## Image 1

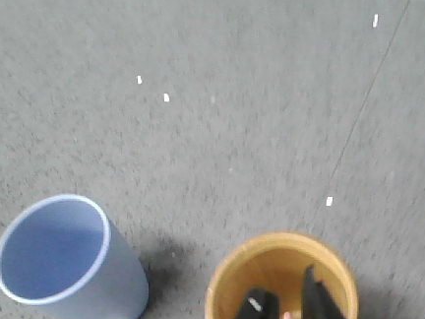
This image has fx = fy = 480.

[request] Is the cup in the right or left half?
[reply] Left.
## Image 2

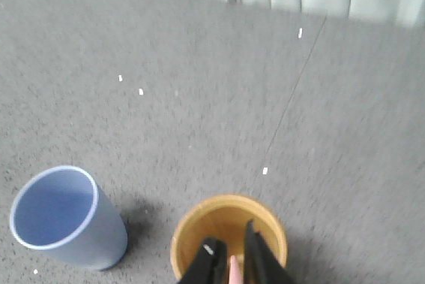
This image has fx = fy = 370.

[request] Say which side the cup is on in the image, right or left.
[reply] Left.
